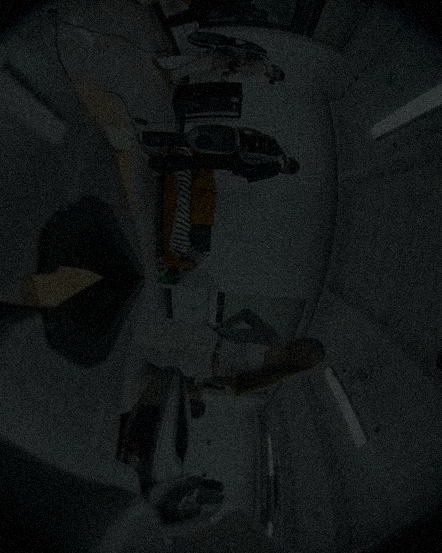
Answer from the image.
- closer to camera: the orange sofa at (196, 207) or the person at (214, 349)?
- the person
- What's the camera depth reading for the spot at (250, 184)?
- 1.87 m
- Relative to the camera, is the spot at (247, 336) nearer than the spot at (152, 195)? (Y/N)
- Y
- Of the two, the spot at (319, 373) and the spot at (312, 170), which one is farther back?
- the spot at (319, 373)
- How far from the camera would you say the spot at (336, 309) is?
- 1.92 m
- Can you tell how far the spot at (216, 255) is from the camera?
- 2.25 m
